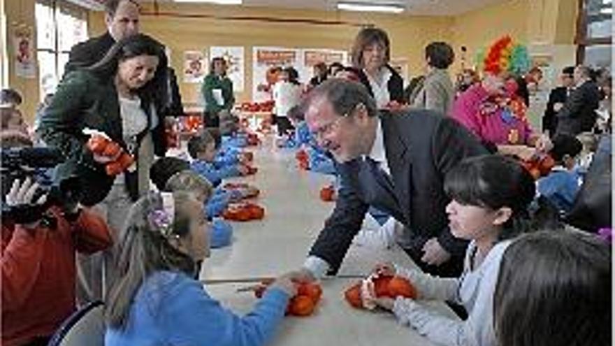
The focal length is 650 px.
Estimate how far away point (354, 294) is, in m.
1.578
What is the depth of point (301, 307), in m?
1.528
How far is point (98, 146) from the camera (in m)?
2.088
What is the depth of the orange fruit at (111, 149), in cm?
211.3
